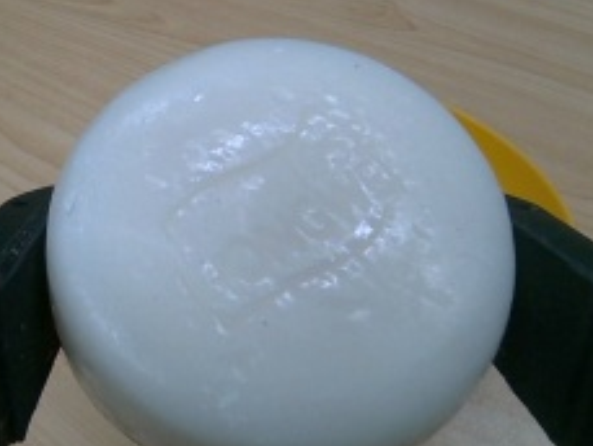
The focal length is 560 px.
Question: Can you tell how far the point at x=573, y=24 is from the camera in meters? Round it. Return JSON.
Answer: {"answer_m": 0.32}

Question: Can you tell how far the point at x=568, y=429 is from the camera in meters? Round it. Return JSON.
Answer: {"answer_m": 0.08}

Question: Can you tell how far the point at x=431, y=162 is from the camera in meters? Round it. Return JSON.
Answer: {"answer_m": 0.08}

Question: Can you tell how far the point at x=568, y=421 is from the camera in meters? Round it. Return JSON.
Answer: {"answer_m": 0.08}

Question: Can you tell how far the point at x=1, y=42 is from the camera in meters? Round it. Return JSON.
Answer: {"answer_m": 0.29}

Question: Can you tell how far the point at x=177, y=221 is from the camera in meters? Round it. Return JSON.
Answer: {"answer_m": 0.07}

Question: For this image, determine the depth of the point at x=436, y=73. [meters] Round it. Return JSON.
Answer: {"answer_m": 0.29}

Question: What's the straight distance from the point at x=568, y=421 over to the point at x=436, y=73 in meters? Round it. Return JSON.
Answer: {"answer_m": 0.24}

